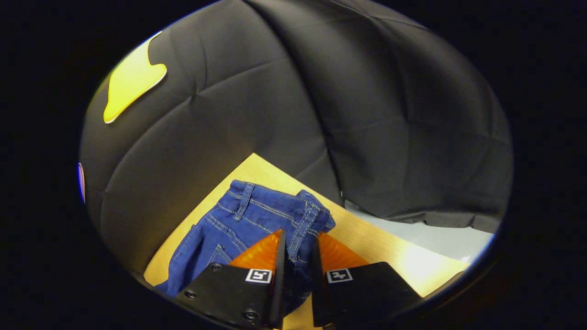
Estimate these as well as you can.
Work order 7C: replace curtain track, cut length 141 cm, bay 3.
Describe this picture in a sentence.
A gripper with black and orange fingers reaches toward a pair of blue jeans on a light wooden surface, with dark fabric hanging behind, all seen through a round fisheye view.
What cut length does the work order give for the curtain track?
141 cm
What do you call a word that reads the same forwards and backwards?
A palindrome
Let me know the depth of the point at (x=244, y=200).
0.179 m
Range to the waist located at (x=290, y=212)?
0.152 m
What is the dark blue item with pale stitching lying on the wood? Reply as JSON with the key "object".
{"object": "jeans"}
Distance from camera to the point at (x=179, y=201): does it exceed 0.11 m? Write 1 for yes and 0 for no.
1
